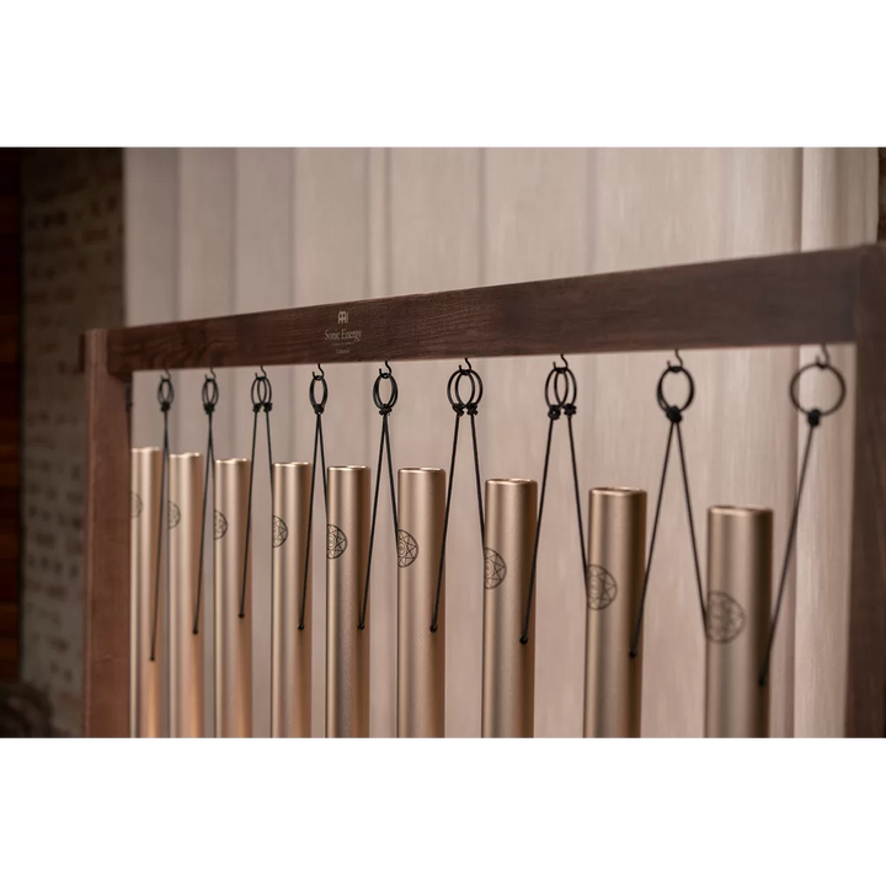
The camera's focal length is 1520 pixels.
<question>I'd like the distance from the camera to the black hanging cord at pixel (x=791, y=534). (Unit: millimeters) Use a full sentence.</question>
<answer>From the viewpoint of this photo, the black hanging cord at pixel (x=791, y=534) is 895 millimeters away.</answer>
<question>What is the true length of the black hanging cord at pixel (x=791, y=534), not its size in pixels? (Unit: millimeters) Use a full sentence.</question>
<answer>At full length, the black hanging cord at pixel (x=791, y=534) measures close to 198 millimeters.</answer>
